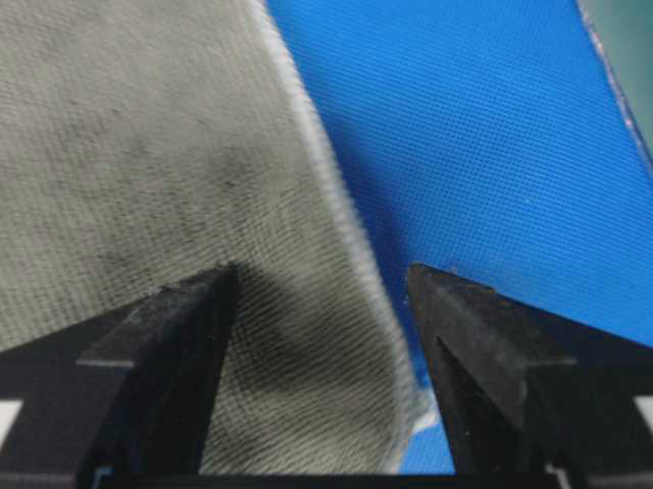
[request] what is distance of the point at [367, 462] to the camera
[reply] 160 mm.
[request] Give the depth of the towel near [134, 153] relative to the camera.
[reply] 164 mm.
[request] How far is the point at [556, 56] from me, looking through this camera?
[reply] 191 mm.
